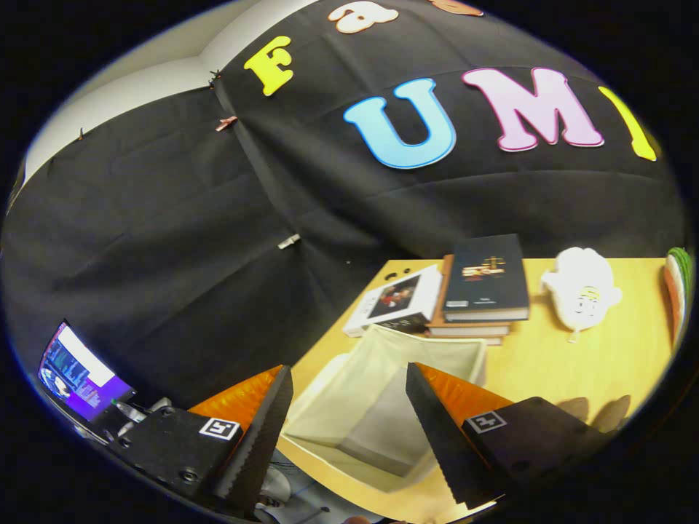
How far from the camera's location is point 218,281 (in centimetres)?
82.7

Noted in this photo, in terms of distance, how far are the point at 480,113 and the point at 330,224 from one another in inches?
29.00

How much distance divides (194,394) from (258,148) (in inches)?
48.29

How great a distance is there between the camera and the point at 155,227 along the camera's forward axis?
2.170 ft

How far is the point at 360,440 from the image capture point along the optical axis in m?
0.297

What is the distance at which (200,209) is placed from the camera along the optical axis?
79.8 cm

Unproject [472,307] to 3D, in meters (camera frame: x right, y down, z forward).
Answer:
(0.207, 0.086, 0.356)

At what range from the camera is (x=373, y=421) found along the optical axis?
1.071 feet

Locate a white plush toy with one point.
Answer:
[582, 292]

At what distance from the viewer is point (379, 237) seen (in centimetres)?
89.9

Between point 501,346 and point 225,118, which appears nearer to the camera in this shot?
point 501,346

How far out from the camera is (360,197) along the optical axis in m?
0.829

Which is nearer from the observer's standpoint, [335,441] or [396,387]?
[335,441]

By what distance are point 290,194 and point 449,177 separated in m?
0.659

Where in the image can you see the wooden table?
[576, 356]

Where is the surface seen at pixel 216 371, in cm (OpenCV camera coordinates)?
(-52.9, 49.1, 74.4)

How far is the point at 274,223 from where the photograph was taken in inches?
39.93

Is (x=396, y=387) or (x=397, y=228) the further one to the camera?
(x=397, y=228)

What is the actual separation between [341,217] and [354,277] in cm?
31.2
